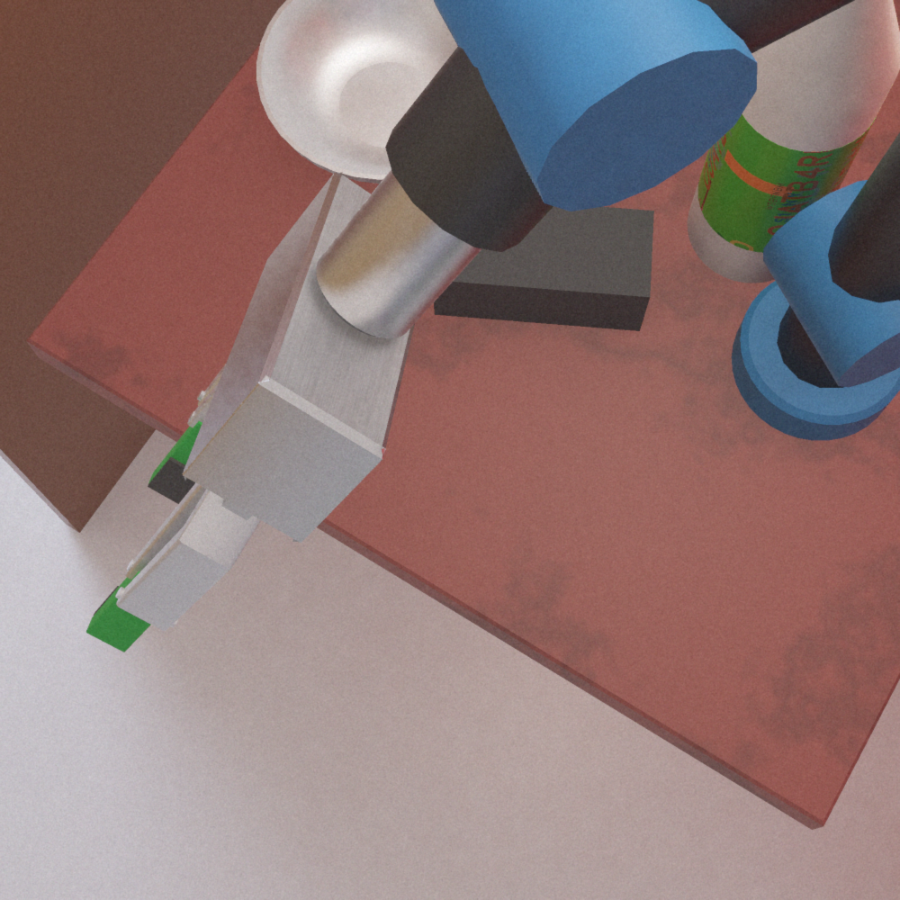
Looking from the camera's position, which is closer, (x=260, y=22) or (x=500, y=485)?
(x=500, y=485)

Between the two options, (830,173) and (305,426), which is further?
(830,173)

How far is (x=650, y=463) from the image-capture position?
2.628 ft

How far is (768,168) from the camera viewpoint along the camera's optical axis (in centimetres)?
72.1

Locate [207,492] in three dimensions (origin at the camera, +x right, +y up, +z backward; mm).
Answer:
(-86, -15, -491)

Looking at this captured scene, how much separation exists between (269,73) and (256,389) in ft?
1.507

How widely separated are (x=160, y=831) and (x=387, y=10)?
952 mm

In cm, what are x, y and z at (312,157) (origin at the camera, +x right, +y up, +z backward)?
(-8.1, 17.3, -81.7)

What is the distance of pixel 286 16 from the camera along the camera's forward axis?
2.808 ft

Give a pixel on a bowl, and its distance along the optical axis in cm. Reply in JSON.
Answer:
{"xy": [348, 76], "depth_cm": 88.4}

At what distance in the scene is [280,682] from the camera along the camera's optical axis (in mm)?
1531

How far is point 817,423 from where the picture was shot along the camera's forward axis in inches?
30.54

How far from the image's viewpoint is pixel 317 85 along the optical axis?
2.878 feet

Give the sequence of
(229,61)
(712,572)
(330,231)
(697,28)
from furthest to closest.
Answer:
1. (229,61)
2. (712,572)
3. (330,231)
4. (697,28)

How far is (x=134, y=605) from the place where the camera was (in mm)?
525

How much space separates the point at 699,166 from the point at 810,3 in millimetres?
473

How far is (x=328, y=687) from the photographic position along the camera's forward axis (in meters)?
1.529

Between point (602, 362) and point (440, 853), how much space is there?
81.5cm
